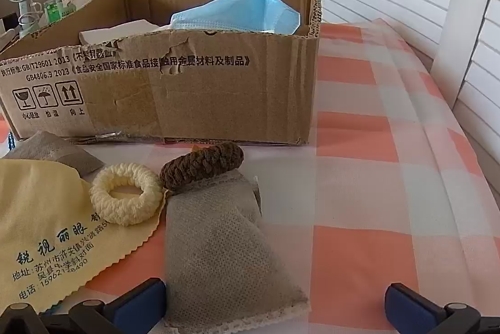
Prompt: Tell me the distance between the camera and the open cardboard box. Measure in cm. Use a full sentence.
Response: The z-distance from the camera to the open cardboard box is 19.2 cm.

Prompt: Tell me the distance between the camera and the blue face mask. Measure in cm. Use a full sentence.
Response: The z-distance from the camera to the blue face mask is 28.4 cm.

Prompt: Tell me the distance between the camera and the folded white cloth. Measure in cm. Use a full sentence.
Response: The z-distance from the camera to the folded white cloth is 31.5 cm.

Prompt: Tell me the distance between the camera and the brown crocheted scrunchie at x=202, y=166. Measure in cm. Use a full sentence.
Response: The z-distance from the camera to the brown crocheted scrunchie at x=202, y=166 is 17.0 cm.

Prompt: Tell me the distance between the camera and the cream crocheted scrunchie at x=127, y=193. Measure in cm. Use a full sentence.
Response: The z-distance from the camera to the cream crocheted scrunchie at x=127, y=193 is 18.2 cm.

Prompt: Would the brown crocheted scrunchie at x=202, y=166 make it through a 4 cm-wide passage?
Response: yes

